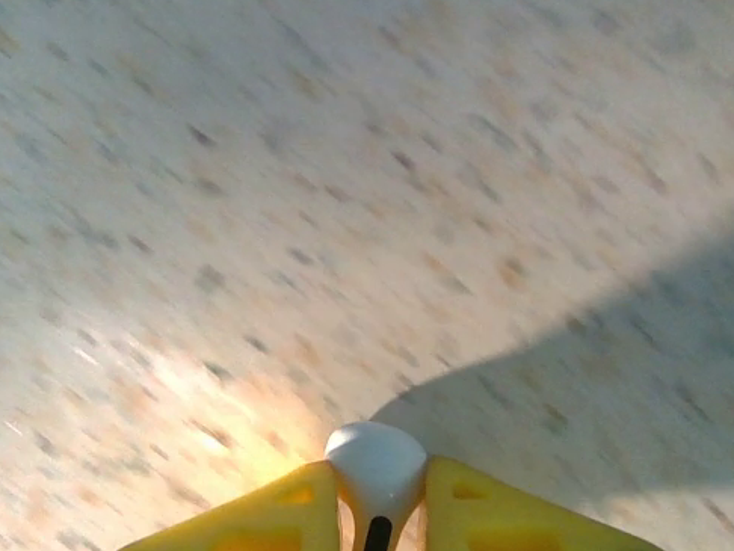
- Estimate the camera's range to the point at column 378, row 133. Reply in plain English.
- Maybe 88 millimeters.
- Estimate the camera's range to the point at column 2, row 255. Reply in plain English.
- Maybe 96 millimeters.
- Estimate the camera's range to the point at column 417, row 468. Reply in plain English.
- Maybe 91 millimeters.
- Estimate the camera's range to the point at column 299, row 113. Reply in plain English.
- Maybe 89 millimeters.
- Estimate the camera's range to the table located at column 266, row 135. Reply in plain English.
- Maybe 90 millimeters.
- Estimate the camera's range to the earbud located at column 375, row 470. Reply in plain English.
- Maybe 89 millimeters.
